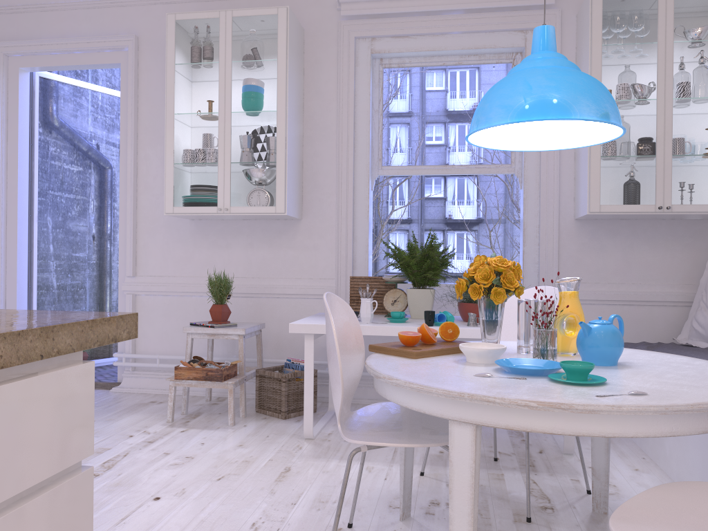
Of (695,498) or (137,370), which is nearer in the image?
(695,498)

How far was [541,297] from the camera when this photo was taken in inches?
74.6

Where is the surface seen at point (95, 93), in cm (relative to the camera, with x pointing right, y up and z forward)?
(-222, 148, 527)

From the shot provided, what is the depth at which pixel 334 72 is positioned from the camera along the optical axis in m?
4.19

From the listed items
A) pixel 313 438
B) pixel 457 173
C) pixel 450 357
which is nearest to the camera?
pixel 450 357

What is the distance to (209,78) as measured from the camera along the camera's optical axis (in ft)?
12.9

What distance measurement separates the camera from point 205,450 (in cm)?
304

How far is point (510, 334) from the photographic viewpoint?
9.29ft

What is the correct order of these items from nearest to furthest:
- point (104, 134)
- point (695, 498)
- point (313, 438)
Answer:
point (695, 498) < point (313, 438) < point (104, 134)

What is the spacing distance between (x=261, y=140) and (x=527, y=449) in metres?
2.48

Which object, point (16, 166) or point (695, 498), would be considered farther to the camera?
point (16, 166)

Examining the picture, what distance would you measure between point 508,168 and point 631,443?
1875mm

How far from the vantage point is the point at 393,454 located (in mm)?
3006

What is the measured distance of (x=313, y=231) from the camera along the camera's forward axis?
166 inches

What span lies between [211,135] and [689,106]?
9.32 feet

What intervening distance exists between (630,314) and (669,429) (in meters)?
2.71

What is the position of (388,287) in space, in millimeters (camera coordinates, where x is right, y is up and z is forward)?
(218, -140, 3821)

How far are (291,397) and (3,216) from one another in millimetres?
2700

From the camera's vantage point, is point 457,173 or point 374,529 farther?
point 457,173

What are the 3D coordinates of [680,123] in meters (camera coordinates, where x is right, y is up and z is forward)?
(1.84, 0.80, 3.46)

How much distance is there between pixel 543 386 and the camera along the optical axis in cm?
154

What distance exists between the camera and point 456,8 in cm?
397

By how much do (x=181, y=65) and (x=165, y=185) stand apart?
30.7 inches
